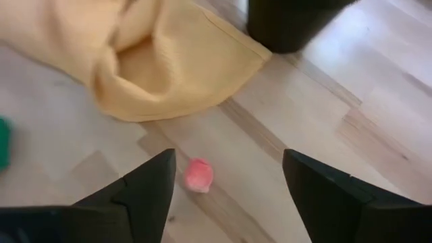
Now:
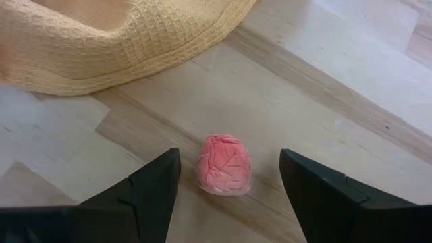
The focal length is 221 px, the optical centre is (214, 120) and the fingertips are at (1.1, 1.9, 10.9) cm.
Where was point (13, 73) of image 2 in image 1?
[108, 107]
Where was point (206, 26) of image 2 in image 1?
[206, 98]
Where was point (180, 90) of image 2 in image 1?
[186, 129]
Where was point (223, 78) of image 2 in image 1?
[212, 127]
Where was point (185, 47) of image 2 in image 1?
[193, 107]
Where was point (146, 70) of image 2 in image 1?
[169, 116]
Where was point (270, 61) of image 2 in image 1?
[242, 122]
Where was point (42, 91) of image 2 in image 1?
[117, 117]
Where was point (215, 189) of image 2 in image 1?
[190, 186]
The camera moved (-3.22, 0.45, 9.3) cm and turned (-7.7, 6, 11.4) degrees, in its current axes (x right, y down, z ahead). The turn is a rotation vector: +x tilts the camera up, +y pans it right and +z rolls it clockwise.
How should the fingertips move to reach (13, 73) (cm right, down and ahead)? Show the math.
Same point in image 1: (108, 107)
Lens distortion: small
Corrected for the turn = (108, 107) rotated by (7.7, -6, -11.4) degrees = (73, 101)
Parallax in x = 73 − 13 = 60 px
Pixels from centre = 73 − 214 = -141 px
Depth = (focal length × move right − pixels from centre × move ahead) ÷ parallax = (221 × (-3.22) − (-141) × 9.3) ÷ 60 = (-711.62 − (-1311.3)) ÷ 60 = 599.68 ÷ 60 = 10.0 cm
Right of the camera ≈ -9.2 cm
Down from the camera ≈ -2.2 cm
From the fingertips = (right, down, depth) − fingertips = (-9.2, -2.2, 10.0) − (1.1, 1.9, 10.9) = (-10.3, -4.1, -0.9) cm
Would closing now pinch that exact spot? no
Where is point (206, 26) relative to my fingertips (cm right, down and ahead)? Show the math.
Same point in image 1: (206, 98)
Lens distortion: small
Corrected for the turn = (206, 98) rotated by (7.7, -6, -11.4) degrees = (175, 72)
Parallax in y = 72 − 26 = 46 px
Pixels from centre = 72 − 120 = -48 px
Depth = (focal length × move down − pixels from centre × move ahead) ÷ parallax = (221 × 0.45 − (-48) × 9.3) ÷ 46 = (99.45 − (-446.4)) ÷ 46 = 545.85 ÷ 46 = 11.9 cm
Right of the camera = (x − centre x) × depth ÷ focal length = (206 − 214) × 11.9 ÷ 221 = -0.4 cm
Down from the camera = (y − centre y) × depth ÷ focal length = (26 − 120) × 11.9 ÷ 221 = -5.1 cm
From the fingertips = (right, down, depth) − fingertips = (-0.4, -5.1, 11.9) − (1.1, 1.9, 10.9) = (-1.5, -7.0, 1.0) cm
Would closing now pinch that exact spot? no
